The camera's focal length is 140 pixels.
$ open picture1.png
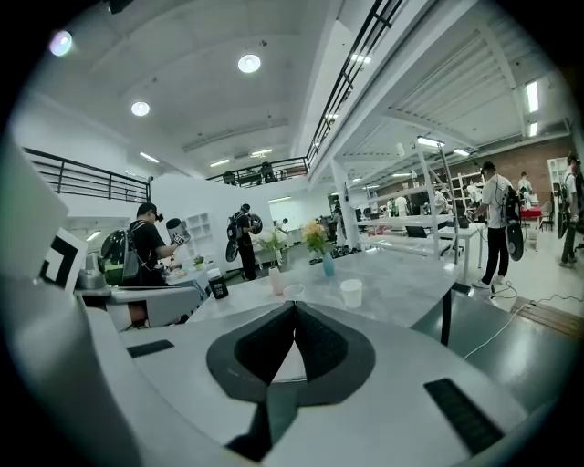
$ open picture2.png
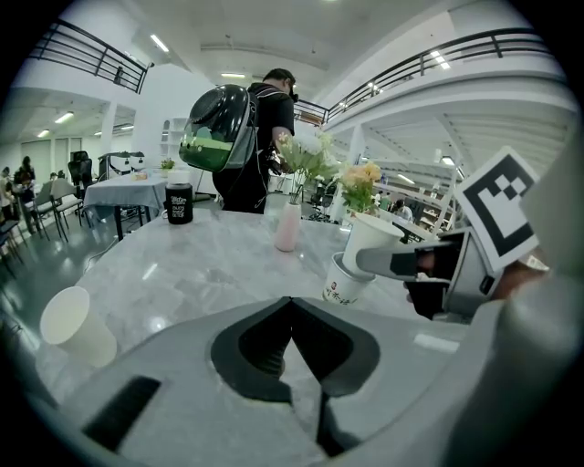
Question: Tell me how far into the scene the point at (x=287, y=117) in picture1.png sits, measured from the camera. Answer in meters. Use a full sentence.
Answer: The point at (x=287, y=117) in picture1.png is at a depth of 4.55 metres.

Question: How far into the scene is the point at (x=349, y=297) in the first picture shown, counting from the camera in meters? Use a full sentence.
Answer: The distance from the camera to the point at (x=349, y=297) in the first picture shown is 0.38 metres.

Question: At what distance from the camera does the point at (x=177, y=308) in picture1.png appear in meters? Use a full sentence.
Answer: Looking through the camera, the point at (x=177, y=308) in picture1.png is about 0.12 metres away.

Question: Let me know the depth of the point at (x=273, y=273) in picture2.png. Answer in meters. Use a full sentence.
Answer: Along the camera's viewing axis, the point at (x=273, y=273) in picture2.png is 0.27 metres out.

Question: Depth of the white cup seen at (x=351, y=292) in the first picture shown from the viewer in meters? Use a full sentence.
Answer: From where the picture was taken, the white cup seen at (x=351, y=292) in the first picture shown is about 0.38 metres away.

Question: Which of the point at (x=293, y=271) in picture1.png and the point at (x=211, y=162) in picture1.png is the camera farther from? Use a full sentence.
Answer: Of the point at (x=293, y=271) in picture1.png and the point at (x=211, y=162) in picture1.png, the more distant from the viewpoint is the point at (x=211, y=162) in picture1.png.

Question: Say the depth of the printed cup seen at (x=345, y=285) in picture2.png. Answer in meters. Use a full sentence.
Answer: The printed cup seen at (x=345, y=285) in picture2.png appears at a camera distance of 0.18 metres.

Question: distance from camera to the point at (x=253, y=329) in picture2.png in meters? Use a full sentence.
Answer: The estimated depth of the point at (x=253, y=329) in picture2.png from the camera is 0.06 metres.

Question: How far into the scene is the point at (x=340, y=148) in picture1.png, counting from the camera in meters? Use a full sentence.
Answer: The z-distance from the camera to the point at (x=340, y=148) in picture1.png is 2.61 metres.

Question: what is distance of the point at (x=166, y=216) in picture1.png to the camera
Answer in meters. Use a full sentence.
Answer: Measured from the camera, the point at (x=166, y=216) in picture1.png is 3.19 metres away.

